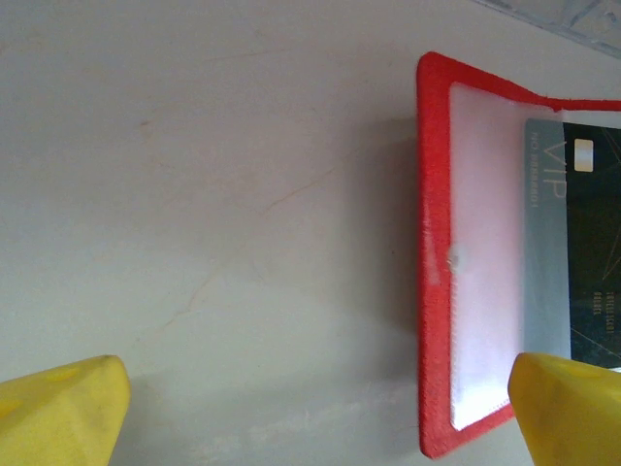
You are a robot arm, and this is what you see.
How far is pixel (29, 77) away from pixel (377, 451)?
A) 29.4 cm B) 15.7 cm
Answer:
B) 15.7 cm
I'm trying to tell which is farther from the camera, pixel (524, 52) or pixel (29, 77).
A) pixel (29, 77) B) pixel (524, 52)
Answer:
B) pixel (524, 52)
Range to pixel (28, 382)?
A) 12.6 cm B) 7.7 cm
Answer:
B) 7.7 cm
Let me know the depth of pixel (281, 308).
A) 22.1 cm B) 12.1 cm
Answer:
B) 12.1 cm
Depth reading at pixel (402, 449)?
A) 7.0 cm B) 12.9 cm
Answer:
B) 12.9 cm
